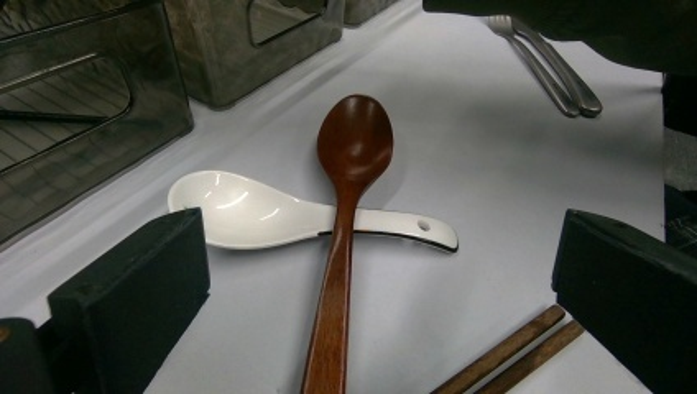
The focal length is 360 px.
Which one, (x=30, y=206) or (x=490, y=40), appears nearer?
(x=30, y=206)

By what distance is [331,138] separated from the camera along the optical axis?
7.58 inches

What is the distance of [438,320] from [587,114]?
217 mm

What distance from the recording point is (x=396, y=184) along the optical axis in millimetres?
204

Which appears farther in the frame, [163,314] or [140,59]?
[140,59]

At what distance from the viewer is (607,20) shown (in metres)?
0.189

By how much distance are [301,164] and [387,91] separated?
103 mm

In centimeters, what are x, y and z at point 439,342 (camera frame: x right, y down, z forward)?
(3.8, 6.0, 14.5)

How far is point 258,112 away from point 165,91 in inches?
2.43

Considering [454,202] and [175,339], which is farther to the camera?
[454,202]

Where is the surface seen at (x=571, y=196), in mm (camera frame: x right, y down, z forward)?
(133, 0, 209)

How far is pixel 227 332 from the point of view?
0.460 feet

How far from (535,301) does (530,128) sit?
139 millimetres

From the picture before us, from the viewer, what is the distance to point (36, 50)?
13.2 centimetres

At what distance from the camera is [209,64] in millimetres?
209

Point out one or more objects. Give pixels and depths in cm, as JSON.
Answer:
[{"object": "brown wooden spoon", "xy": [349, 189], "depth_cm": 17.1}, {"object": "white ceramic spoon", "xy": [239, 215], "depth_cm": 16.4}]

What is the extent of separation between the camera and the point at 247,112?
23.5 centimetres

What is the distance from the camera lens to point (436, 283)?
163 millimetres
